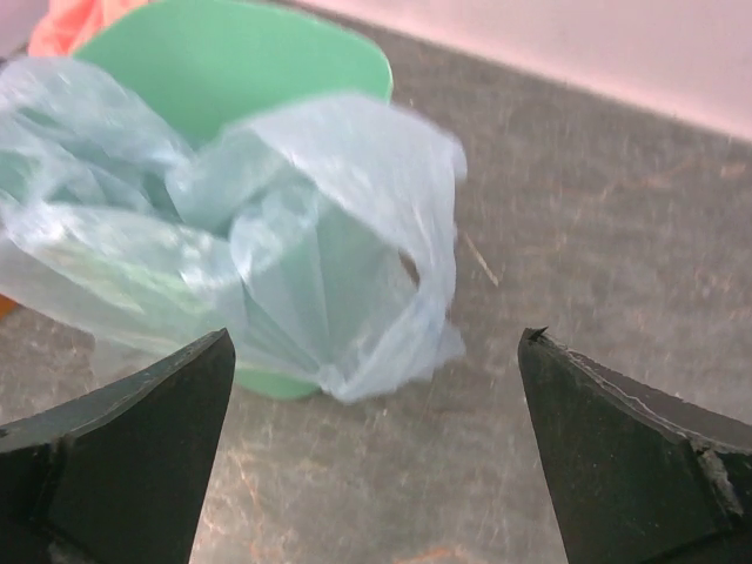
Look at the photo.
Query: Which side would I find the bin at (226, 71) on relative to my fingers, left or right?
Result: Left.
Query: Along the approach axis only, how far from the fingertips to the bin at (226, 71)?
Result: 11.6 inches.
